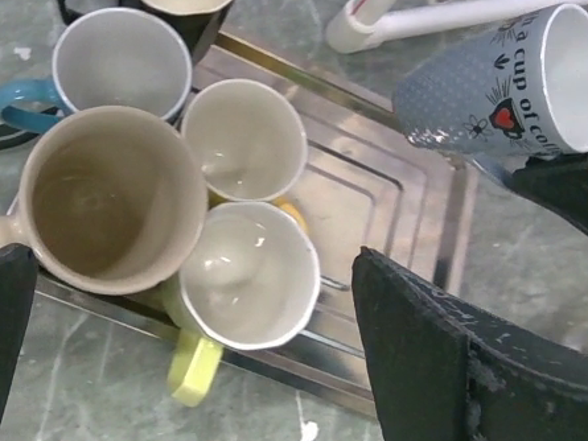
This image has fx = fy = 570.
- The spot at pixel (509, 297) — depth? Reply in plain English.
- It's roughly 52.8 cm from the lens.
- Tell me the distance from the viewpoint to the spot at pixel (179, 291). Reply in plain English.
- The depth is 30.3 cm.
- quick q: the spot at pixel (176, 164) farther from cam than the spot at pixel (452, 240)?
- Nope
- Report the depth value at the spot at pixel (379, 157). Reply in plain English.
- The camera is 50.8 cm from the spot at pixel (379, 157).
